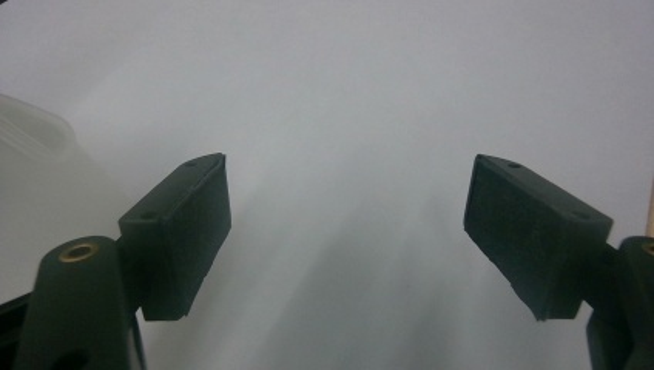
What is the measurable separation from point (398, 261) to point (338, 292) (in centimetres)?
2.5

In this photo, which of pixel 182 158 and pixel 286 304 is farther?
pixel 182 158

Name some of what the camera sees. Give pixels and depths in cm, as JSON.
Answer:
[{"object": "box", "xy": [34, 147], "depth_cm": 19.3}]

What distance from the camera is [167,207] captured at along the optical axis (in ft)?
0.241

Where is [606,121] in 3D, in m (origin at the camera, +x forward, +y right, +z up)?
(0.148, 0.125, 0.029)

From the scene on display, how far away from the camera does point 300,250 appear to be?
5.25 inches

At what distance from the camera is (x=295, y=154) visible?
6.37 inches

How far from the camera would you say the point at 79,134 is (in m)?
0.194

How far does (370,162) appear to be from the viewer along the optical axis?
153 millimetres

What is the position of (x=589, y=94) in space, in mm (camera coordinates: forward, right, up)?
(158, 125, 43)

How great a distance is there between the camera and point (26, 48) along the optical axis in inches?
10.45

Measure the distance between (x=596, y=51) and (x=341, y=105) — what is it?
136mm

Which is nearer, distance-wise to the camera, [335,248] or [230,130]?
[335,248]

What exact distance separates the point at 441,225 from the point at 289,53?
0.144 meters

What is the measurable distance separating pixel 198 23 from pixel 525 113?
227 millimetres

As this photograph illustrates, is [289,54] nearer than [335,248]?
No

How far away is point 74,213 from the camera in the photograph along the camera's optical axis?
16.0cm

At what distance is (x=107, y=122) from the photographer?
19.6 cm
